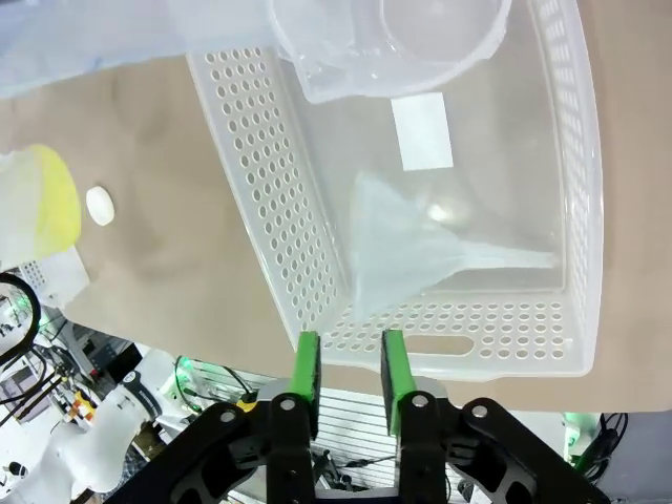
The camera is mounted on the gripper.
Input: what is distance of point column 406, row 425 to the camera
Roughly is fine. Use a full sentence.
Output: Point column 406, row 425 has a depth from the camera of 9 cm.
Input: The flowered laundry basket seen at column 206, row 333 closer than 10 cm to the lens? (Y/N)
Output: I can't see the flowered laundry basket here.
